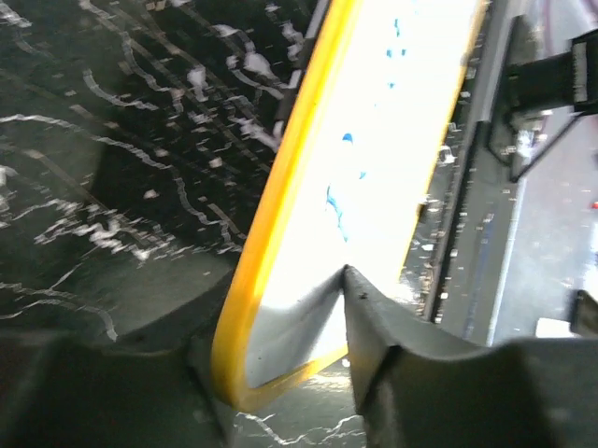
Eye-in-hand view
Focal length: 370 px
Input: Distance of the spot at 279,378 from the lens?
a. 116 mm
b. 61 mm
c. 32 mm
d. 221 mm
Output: a
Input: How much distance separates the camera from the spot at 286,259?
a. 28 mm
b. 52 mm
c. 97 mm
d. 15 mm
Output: c
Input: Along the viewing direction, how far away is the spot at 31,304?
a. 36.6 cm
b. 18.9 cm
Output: b
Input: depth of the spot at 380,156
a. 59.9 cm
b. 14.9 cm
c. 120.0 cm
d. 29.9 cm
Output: b
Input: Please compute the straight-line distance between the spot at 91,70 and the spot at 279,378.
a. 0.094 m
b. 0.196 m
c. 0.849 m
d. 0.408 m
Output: b
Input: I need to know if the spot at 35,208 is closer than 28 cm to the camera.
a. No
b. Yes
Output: b
